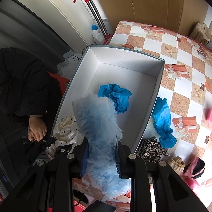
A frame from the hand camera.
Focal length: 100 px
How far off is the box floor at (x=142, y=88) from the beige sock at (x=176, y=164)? That's roughly 24.0 cm.
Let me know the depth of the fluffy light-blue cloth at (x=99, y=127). Estimated at 10.9 cm.
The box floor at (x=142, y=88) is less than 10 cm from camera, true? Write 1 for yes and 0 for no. 0
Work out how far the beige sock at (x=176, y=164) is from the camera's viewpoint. It's roughly 18.4 cm from the lens.
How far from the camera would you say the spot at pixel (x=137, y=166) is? Depth: 6.2 cm.
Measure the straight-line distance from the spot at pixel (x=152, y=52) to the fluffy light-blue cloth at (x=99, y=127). 32.9 cm or so.
